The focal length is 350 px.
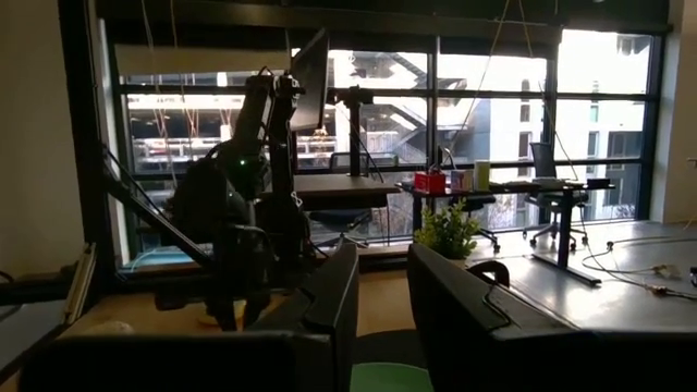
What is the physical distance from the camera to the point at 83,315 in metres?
0.60

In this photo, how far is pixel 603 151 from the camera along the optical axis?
12.910ft

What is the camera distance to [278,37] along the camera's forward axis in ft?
10.27

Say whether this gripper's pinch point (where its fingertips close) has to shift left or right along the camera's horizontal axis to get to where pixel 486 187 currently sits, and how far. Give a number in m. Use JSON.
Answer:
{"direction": "right", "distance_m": 0.969}

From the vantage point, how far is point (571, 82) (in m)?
3.76

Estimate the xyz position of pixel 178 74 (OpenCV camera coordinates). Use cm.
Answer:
(-152.9, -105.6, 303.3)

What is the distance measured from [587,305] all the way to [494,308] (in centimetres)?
282.4

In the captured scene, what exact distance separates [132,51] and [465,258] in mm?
3327

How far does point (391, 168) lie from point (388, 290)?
284.6 cm

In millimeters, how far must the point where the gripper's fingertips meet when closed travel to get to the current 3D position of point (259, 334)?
76

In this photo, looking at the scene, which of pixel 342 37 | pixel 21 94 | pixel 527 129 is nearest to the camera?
pixel 21 94

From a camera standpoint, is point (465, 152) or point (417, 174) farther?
point (465, 152)

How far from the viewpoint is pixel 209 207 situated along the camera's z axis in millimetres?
390

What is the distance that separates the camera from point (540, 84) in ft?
12.15

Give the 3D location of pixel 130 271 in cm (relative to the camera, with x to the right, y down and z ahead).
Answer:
(-46.0, 15.4, 71.7)

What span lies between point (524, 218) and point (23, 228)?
4.36m

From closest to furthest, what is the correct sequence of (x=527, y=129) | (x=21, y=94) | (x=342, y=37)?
1. (x=21, y=94)
2. (x=342, y=37)
3. (x=527, y=129)

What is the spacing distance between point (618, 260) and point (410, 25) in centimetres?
286.0

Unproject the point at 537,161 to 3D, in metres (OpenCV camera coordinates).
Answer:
(1.867, -0.357, 3.592)

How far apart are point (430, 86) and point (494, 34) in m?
0.82

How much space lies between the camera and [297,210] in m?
0.74

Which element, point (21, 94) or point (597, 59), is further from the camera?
point (597, 59)

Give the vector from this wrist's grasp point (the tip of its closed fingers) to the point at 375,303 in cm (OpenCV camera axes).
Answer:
(2.6, 17.2, 52.2)

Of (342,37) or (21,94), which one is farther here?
(342,37)

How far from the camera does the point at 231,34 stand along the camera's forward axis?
3.05 m

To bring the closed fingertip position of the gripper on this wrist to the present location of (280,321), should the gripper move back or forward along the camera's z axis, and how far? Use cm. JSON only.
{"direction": "back", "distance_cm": 4.8}

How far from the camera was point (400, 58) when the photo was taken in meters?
3.42
